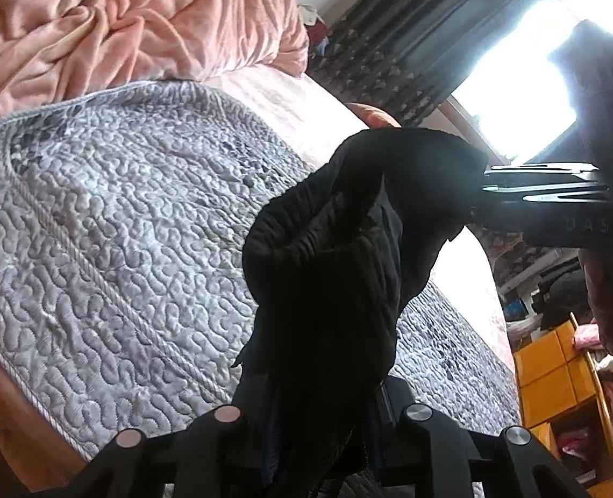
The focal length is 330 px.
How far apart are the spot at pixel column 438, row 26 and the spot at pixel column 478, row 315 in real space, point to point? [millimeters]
Around 2848 mm
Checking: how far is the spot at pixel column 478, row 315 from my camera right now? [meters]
Around 1.029 m
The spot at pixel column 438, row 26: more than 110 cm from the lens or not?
Yes
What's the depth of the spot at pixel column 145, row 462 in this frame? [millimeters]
Around 57 mm
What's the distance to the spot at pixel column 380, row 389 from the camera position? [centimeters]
Around 8.5 cm
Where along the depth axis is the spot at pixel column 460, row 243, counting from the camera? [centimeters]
Around 140.9 cm
